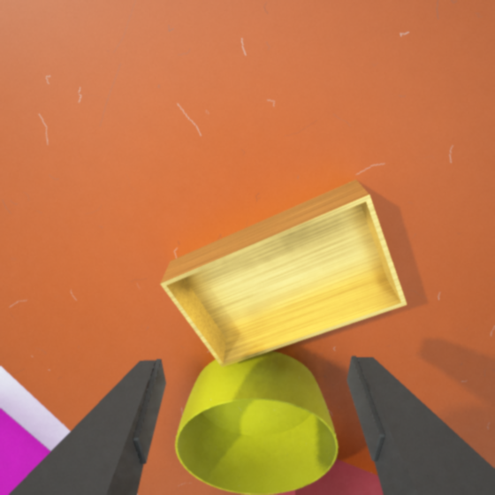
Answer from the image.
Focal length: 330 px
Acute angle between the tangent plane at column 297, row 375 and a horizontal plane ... 81°
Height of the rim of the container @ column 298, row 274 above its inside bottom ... 1.7 centimeters
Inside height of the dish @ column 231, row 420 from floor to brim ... 3.2 centimeters
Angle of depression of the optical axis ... 62°
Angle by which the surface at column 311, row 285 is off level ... 0°
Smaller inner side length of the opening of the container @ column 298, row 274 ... 5.2 centimeters
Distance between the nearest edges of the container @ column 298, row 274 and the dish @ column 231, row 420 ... 0.7 centimeters
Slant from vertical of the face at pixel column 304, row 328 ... 0°
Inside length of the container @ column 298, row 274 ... 8.8 centimeters
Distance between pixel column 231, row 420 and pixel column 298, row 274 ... 11.5 centimeters
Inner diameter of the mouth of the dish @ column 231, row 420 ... 8.2 centimeters
